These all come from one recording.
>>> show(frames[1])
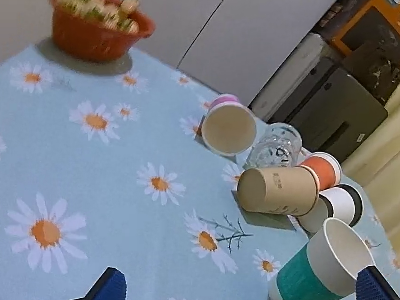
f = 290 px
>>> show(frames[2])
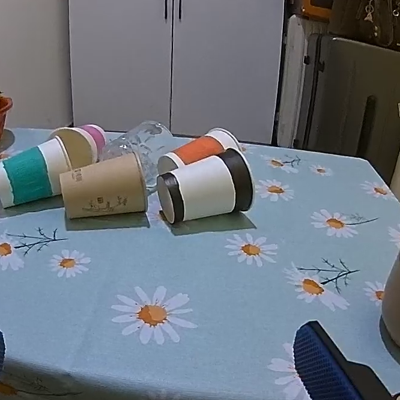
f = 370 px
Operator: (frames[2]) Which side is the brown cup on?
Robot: left
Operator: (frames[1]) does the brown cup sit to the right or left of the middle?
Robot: right
